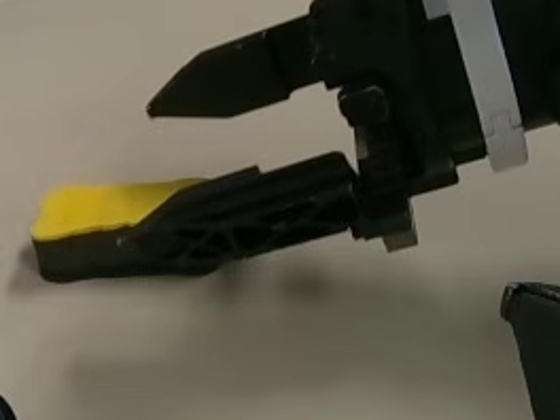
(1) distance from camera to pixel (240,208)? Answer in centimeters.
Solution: around 25.7 cm
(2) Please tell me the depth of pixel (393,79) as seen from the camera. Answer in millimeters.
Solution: around 239 mm
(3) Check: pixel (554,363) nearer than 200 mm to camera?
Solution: yes
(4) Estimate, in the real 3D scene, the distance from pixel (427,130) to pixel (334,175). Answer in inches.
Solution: around 1.1 in
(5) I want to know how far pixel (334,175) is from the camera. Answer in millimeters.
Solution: around 247 mm
